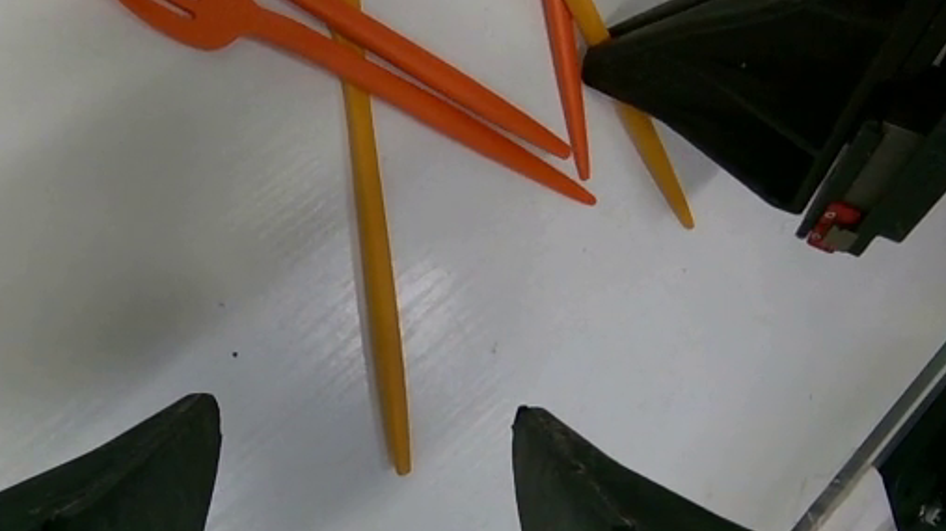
To get to the yellow-orange knife at (596, 34), must the yellow knife at (367, 196) move right or left in the picture?
1) left
2) right
2
In the photo, compared with the yellow knife at (367, 196), is the yellow-orange knife at (596, 34) down or up?
1) down
2) up
2
Can you tell me whether moving the gripper 0.16m forward would leave its fingertips short of the yellow knife at (367, 196)?
1) Yes
2) No
2
